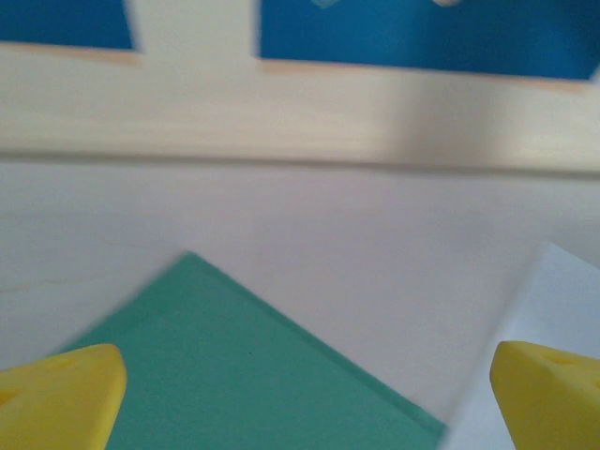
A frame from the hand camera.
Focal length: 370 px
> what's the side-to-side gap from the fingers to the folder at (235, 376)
Left: 5.5 centimetres
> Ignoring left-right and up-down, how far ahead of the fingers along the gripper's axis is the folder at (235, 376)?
About 14.5 centimetres
